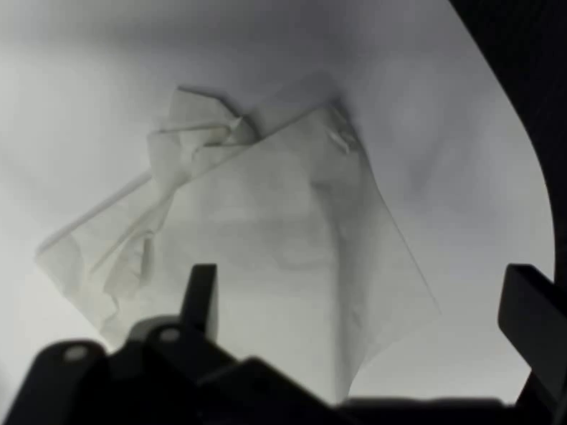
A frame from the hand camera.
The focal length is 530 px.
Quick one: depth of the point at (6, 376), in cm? 20.8 centimeters
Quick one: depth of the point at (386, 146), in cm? 21.6 centimeters
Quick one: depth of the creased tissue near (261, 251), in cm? 20.8 centimeters
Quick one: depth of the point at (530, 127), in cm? 109.8 centimeters
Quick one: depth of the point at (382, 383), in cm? 24.9 centimeters
